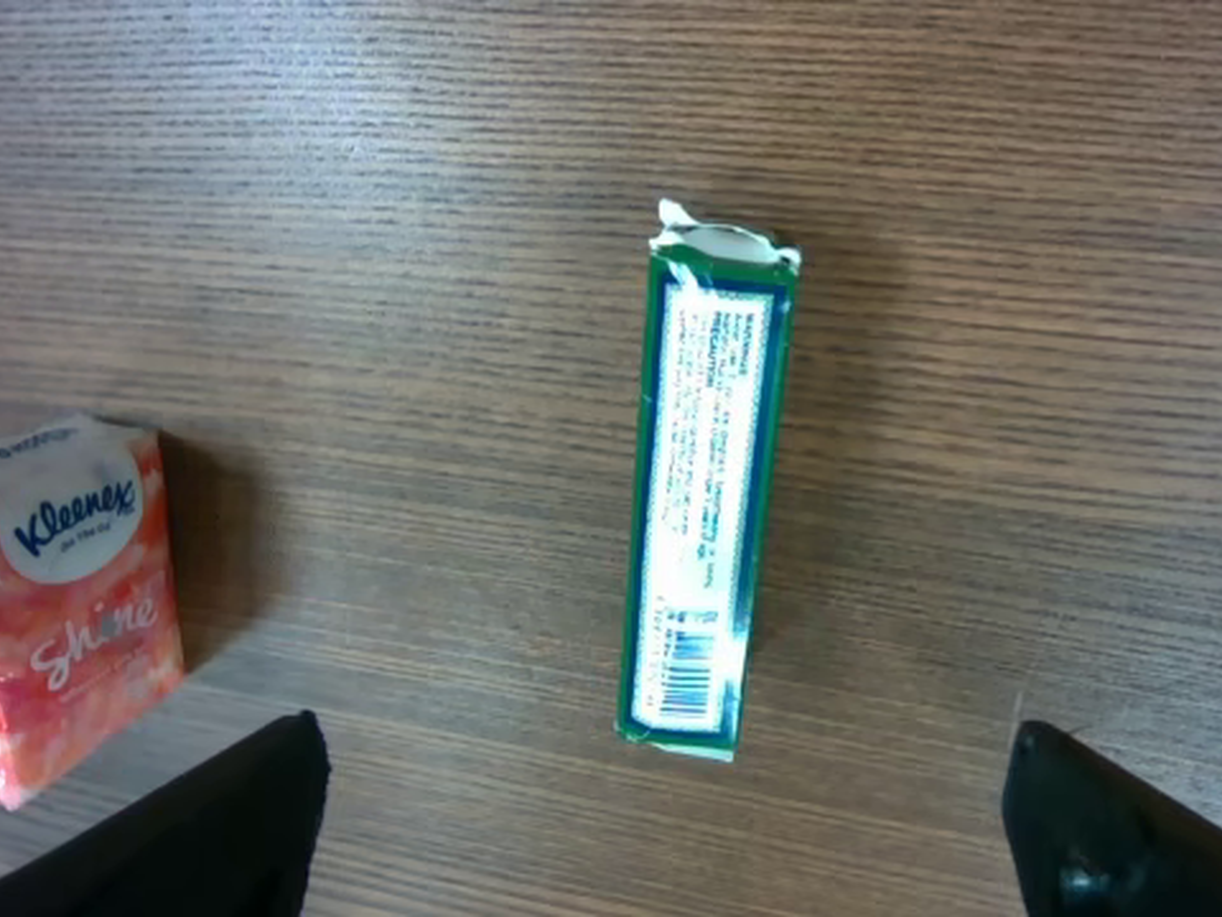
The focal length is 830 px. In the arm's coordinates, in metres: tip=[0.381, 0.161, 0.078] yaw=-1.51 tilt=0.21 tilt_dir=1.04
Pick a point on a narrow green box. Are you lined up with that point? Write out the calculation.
Narrow green box: pixel (719, 304)
Where the gripper would land: (712, 579)
Offset right in the picture ≈ 0.000 m
Offset up in the picture ≈ 0.045 m
Picture right, in the arm's axes = (cos(yaw), sin(yaw)) = (cos(-1.51), sin(-1.51)) = (0.061, -0.998)
Picture up, in the arm's axes = (-sin(yaw), cos(yaw)) = (0.998, 0.061)
Move = offset right · picture right + offset up · picture up = 0.000 · (0.061, -0.998) + 0.045 · (0.998, 0.061) = (0.045, 0.003) m
Goal = tip + move = (0.381, 0.161) + (0.045, 0.003) = (0.426, 0.164) m
Length of the move = √(0.045² + 0.003²) = 0.045 m
Lined up (within 0.02 m)? 0.045 ≥ 0.02, so no
